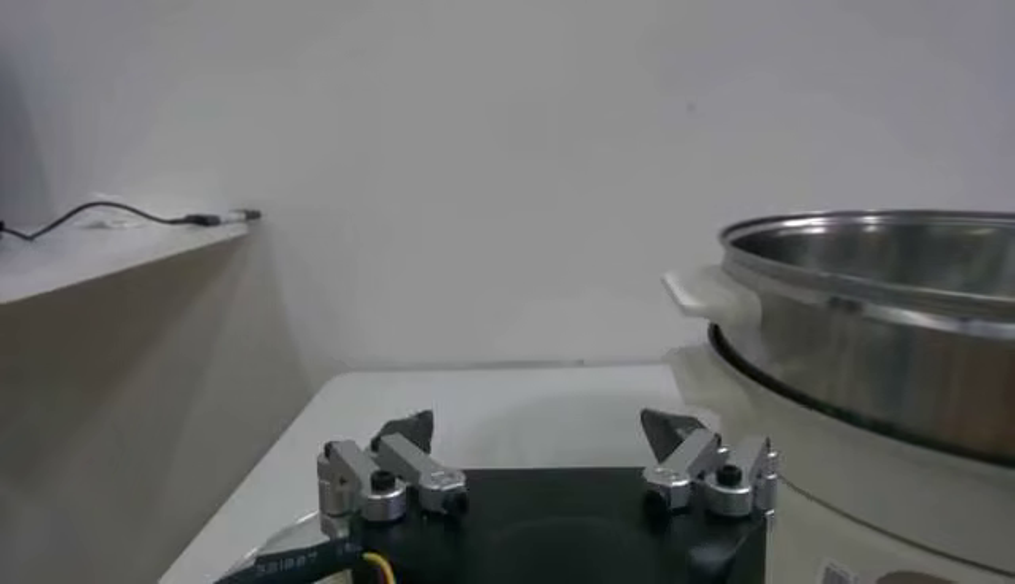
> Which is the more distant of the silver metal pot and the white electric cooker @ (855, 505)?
white electric cooker
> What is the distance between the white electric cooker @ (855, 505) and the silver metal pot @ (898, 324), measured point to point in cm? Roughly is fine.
10
